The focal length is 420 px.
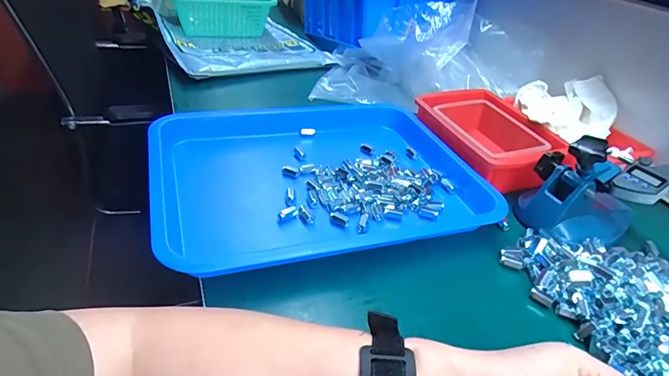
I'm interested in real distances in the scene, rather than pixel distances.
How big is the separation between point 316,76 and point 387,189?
40.6cm

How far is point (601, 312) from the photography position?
37.5 cm

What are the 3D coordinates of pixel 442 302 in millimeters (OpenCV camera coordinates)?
(103, 108, 400)

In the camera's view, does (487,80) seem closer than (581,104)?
No

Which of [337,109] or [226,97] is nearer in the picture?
[337,109]

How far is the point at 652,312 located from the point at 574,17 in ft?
1.661

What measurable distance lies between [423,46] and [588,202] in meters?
0.388

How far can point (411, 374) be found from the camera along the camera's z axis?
0.852ft

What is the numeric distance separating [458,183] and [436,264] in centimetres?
14.8

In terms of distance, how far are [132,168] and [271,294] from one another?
2.334ft

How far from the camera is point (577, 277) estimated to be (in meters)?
0.404

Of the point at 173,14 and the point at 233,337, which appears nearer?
the point at 233,337

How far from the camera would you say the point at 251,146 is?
602mm

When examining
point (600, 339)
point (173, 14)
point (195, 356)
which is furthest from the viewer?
point (173, 14)

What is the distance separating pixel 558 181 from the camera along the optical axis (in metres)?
0.481

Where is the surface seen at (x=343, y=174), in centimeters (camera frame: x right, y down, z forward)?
(1.1, -1.7, 53.1)

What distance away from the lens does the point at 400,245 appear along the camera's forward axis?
45.9 centimetres

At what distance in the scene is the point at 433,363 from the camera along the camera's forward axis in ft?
0.869

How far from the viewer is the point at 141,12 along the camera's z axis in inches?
38.09

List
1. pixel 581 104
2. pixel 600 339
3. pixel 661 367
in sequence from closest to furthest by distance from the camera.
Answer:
1. pixel 661 367
2. pixel 600 339
3. pixel 581 104

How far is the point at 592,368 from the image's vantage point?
0.258 m

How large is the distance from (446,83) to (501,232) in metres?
0.355

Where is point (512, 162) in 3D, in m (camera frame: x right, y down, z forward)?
(0.217, -0.032, 0.513)
